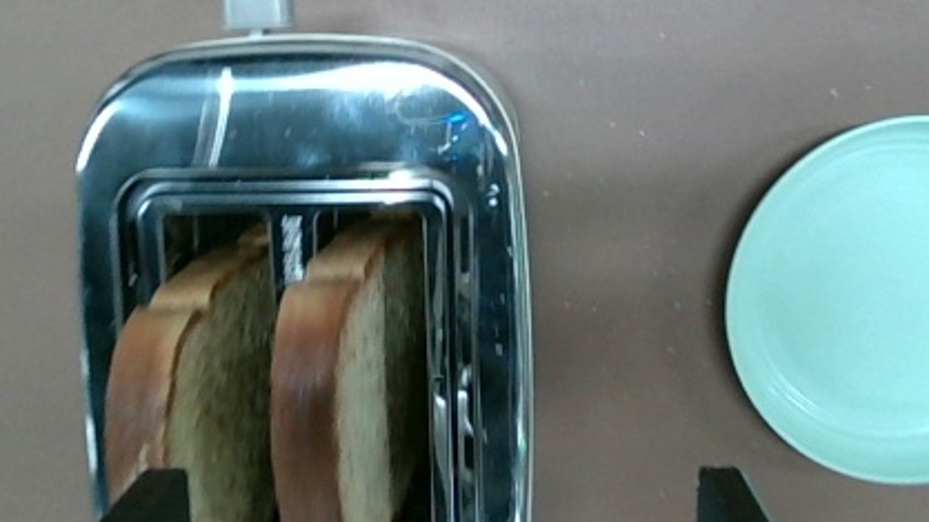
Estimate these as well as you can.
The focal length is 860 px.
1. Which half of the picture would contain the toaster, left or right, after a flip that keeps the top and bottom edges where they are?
right
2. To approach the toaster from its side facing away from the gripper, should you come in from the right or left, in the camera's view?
left
